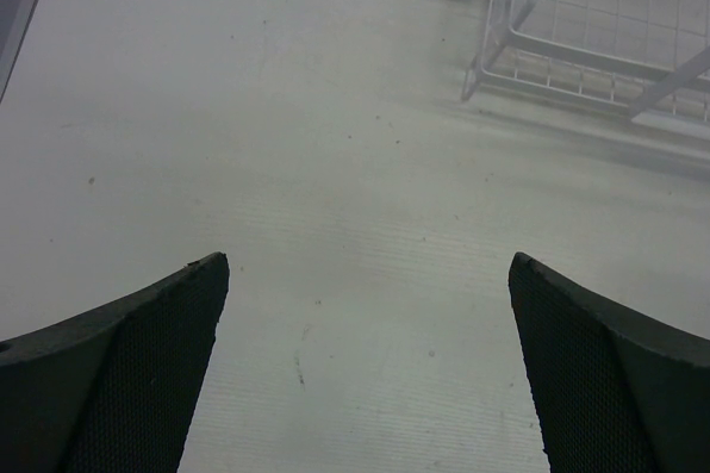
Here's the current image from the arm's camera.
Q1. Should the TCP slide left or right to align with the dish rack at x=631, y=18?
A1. right

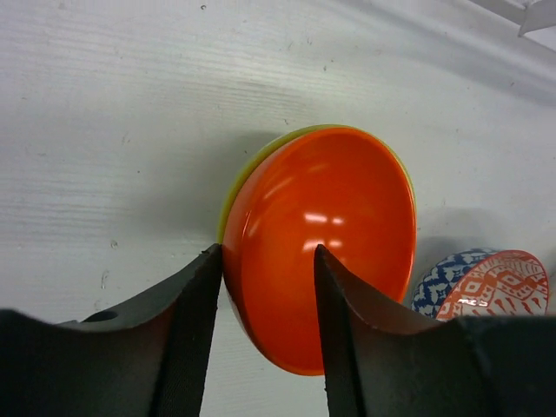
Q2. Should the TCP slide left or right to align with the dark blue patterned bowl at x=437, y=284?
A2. right

